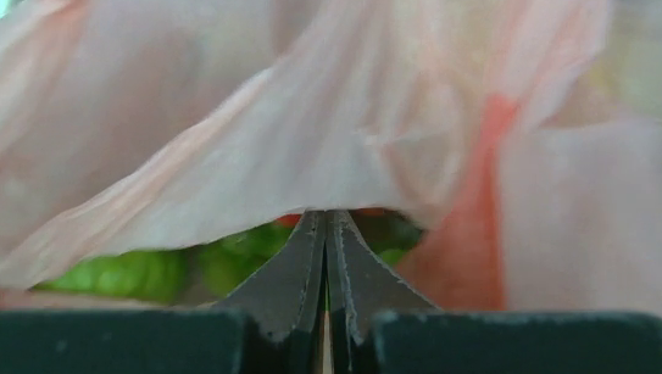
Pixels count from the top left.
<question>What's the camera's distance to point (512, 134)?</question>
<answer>162 millimetres</answer>
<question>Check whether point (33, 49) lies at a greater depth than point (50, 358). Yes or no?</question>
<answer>yes</answer>
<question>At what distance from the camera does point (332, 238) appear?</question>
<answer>117 millimetres</answer>
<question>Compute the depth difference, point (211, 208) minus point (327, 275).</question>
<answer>48 millimetres</answer>
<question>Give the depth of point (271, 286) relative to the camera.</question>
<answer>89 millimetres</answer>
